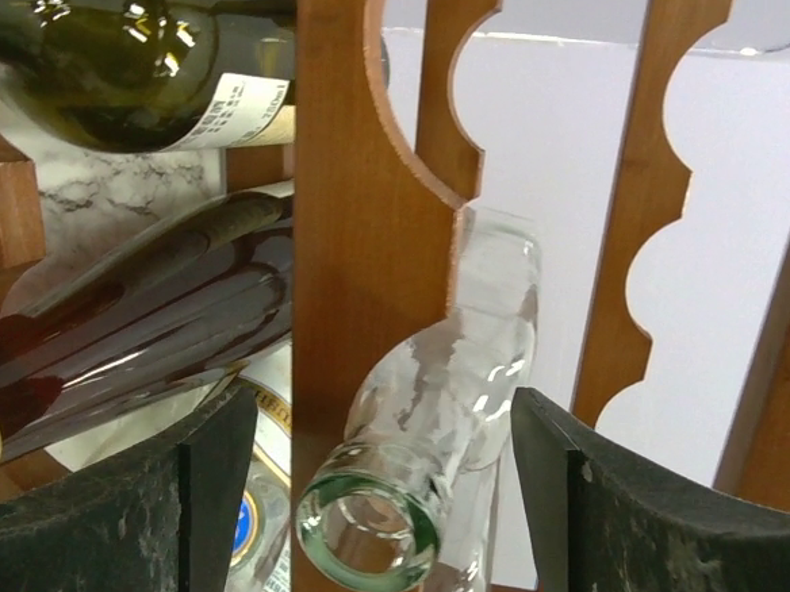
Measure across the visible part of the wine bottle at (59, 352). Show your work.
Actual span ≈ 3.8 cm
Edges: (38, 304), (92, 426)
Apparent span = sqrt((92 - 38)^2 + (426 - 304)^2) = 133 px
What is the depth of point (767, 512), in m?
0.07
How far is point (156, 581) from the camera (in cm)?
8.8
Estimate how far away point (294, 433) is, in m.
0.15
